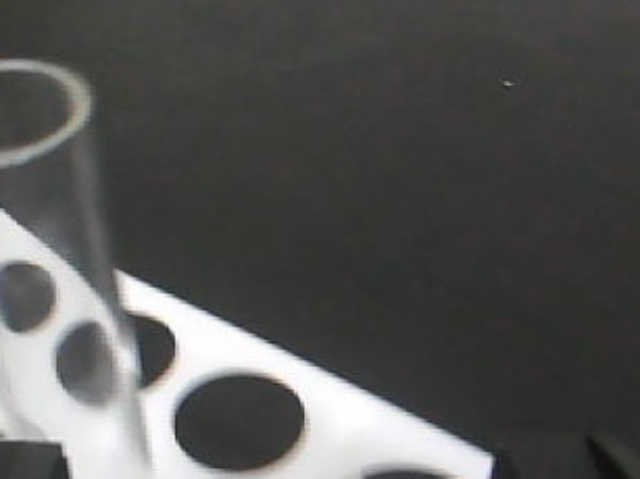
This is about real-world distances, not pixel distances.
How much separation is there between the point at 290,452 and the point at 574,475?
9.3cm

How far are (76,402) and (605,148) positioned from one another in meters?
0.352

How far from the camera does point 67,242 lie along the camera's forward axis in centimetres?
10.3

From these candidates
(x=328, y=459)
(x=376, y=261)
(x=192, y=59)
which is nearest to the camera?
(x=328, y=459)

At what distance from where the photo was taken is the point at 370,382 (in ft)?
1.069

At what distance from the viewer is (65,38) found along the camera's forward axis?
0.498 meters

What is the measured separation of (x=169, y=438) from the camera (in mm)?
190

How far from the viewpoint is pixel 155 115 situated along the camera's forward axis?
0.447m

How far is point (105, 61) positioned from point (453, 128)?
6.59 inches

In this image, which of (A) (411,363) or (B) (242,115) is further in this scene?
(B) (242,115)

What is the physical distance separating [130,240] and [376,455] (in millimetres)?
213

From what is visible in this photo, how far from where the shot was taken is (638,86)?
18.61 inches

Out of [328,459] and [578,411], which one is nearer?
[328,459]

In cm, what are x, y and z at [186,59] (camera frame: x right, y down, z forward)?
(-6.3, -8.6, 48.6)

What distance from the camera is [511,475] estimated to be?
0.346 ft

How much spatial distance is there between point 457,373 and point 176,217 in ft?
0.413

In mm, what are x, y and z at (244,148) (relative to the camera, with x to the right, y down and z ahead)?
(-31, -38, 428)

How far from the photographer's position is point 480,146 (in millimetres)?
433

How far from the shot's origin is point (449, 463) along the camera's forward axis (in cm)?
18.1

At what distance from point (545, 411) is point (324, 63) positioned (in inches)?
8.84

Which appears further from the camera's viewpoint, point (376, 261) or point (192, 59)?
point (192, 59)

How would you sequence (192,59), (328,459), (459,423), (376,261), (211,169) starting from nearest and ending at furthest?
1. (328,459)
2. (459,423)
3. (376,261)
4. (211,169)
5. (192,59)

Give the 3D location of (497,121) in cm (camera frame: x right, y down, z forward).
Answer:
(7.6, -5.1, 44.7)
